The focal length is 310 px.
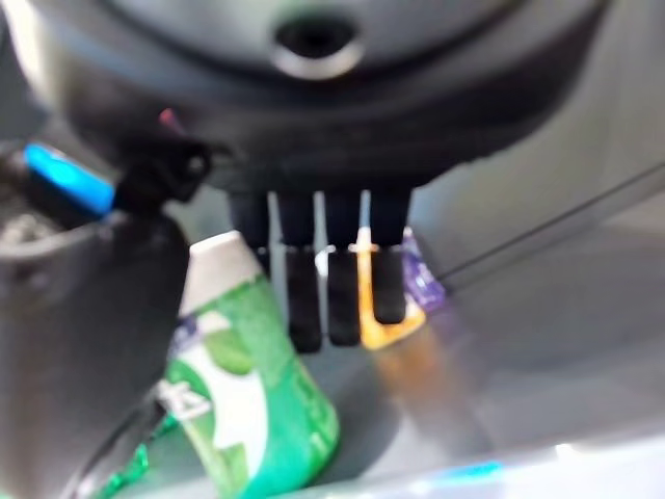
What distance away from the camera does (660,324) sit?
0.101 m

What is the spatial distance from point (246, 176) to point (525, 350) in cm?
12.9

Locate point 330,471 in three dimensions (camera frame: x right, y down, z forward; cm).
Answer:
(0.0, 7.9, 11.8)

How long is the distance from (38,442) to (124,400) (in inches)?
0.62

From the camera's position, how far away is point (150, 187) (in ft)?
0.204

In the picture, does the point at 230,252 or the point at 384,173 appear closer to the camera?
the point at 384,173

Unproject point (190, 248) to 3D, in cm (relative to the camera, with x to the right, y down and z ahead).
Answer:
(-3.3, -0.3, 7.3)

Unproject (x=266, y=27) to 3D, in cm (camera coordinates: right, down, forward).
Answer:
(-0.8, -2.9, 4.0)

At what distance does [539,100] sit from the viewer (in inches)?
2.05

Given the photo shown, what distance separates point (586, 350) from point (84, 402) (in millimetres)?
148

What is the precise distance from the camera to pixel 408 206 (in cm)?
11.3

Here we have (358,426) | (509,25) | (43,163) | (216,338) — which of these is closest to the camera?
(509,25)

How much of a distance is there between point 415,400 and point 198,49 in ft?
0.476

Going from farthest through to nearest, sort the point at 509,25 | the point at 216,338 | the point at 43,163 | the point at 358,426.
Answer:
the point at 358,426 > the point at 216,338 > the point at 43,163 > the point at 509,25

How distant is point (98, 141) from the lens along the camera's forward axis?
57 mm

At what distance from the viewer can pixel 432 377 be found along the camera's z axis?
0.154m

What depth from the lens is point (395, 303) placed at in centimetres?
12.1

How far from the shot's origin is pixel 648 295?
12.1cm

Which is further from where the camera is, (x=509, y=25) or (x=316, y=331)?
(x=316, y=331)

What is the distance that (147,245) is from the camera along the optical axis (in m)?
0.061

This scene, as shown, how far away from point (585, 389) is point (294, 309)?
0.320 ft

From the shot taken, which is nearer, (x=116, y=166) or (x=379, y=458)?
(x=116, y=166)

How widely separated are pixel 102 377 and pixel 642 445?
11.9 cm
